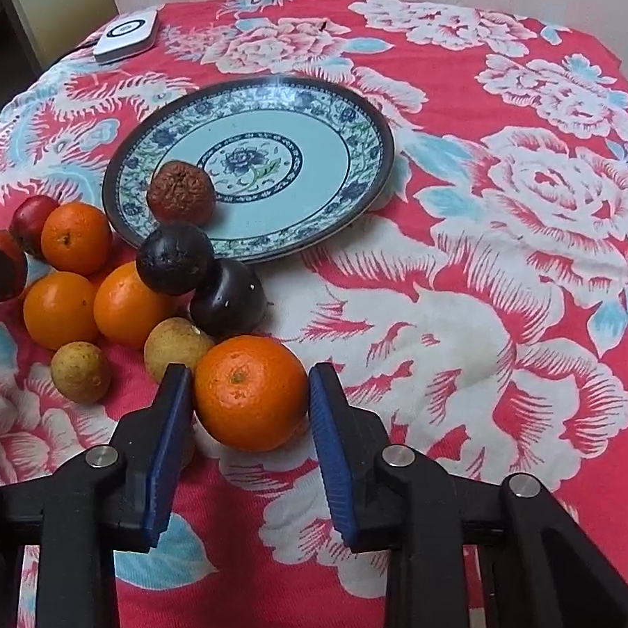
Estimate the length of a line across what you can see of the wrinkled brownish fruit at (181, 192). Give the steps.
Real size ≈ 2.9 cm
Opposite edges: (148, 189), (214, 195)
Size in the image = sqrt((214 - 148)^2 + (195 - 189)^2) = 66 px
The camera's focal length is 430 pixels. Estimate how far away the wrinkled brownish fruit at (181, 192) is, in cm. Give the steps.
Distance from the camera = focal length * real size / size in the image = 430 * 2.9 / 66 = 18.9 cm
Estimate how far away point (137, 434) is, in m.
0.089
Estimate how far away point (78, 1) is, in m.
1.291
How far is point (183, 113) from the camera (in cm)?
25.0
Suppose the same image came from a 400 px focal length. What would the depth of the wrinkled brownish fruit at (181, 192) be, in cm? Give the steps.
Distance from the camera = focal length * real size / size in the image = 400 * 2.9 / 66 = 17.6 cm
